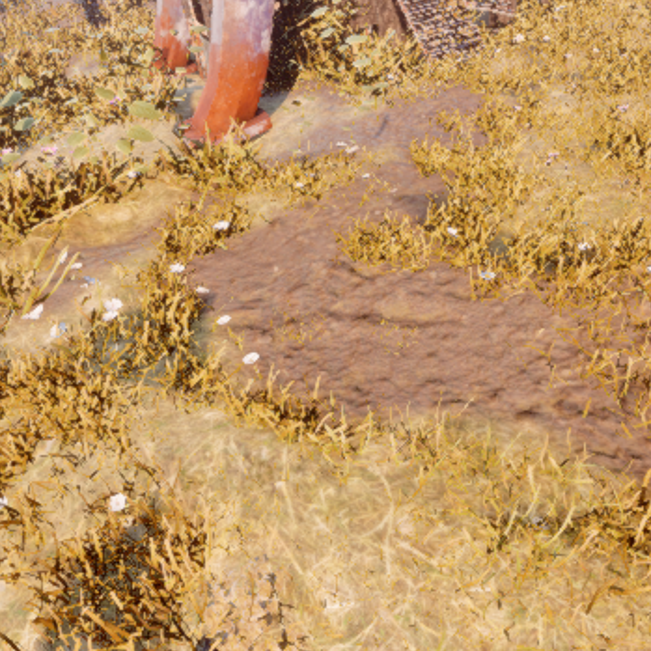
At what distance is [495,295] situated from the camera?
790cm

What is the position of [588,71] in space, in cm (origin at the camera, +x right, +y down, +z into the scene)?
(651, -636, 1508)

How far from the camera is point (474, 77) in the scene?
1460 cm

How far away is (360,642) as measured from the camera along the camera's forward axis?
4432mm

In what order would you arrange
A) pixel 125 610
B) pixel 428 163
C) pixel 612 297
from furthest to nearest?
pixel 428 163 > pixel 612 297 > pixel 125 610

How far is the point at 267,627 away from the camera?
15.2ft

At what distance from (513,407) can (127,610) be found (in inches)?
166

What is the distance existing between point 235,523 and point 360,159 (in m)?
8.45

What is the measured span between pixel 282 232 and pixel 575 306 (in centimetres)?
480

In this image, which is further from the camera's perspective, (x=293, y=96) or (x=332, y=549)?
(x=293, y=96)

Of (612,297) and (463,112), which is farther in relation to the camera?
(463,112)

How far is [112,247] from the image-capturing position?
11.0 m

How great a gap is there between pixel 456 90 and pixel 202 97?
6466 millimetres

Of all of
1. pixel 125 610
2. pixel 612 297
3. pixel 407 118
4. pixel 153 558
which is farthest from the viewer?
pixel 407 118

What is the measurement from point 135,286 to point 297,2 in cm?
1122

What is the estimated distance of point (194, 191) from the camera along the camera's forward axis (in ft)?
39.4

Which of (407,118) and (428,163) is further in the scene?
(407,118)

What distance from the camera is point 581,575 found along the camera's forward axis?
4.66 meters

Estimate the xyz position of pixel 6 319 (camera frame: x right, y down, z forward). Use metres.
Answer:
(-4.77, -0.09, 8.57)

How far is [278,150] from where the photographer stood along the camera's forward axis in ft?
46.3

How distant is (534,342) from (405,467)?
2613 mm

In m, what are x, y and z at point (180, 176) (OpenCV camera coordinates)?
(-3.02, -3.09, 11.93)

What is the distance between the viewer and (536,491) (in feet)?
16.8
